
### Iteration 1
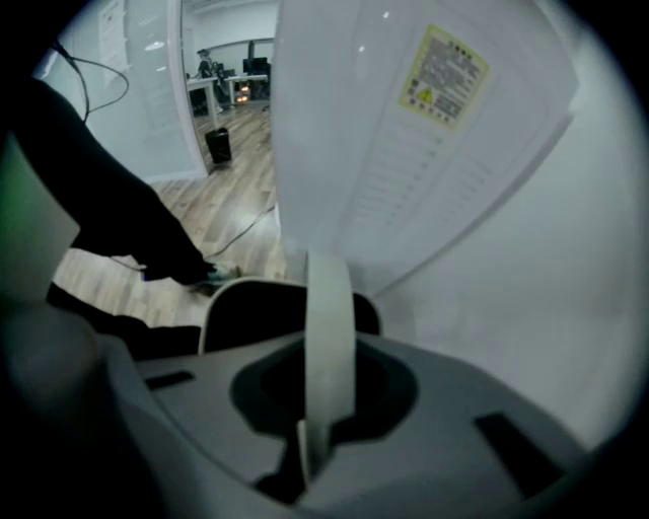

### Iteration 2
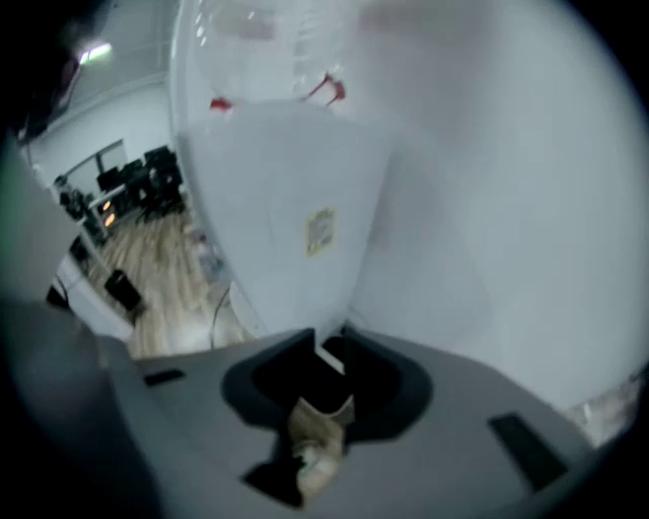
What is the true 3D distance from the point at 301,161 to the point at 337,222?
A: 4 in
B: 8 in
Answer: A
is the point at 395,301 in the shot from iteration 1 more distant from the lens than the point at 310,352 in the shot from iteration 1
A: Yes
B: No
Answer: A
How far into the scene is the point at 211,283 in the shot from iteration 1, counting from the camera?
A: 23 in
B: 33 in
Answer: A
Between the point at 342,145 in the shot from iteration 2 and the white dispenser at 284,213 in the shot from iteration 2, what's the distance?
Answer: 4 in
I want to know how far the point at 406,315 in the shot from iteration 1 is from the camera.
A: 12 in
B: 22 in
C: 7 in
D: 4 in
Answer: A
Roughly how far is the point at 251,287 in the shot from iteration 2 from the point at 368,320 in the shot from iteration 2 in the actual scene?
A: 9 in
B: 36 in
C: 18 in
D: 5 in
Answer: C
